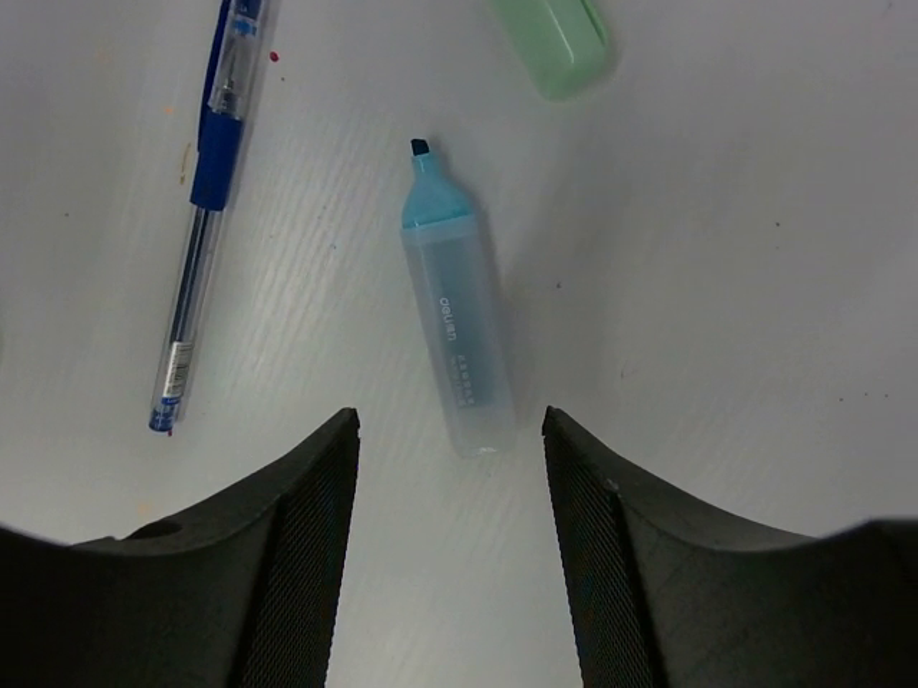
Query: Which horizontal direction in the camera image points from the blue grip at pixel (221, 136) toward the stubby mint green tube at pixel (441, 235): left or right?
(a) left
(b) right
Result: (b) right
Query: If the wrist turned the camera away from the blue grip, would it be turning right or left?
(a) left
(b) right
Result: (b) right
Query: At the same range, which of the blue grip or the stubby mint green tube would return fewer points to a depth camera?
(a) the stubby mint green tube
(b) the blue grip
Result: (b) the blue grip
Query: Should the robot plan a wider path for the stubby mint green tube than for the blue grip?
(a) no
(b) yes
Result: (b) yes
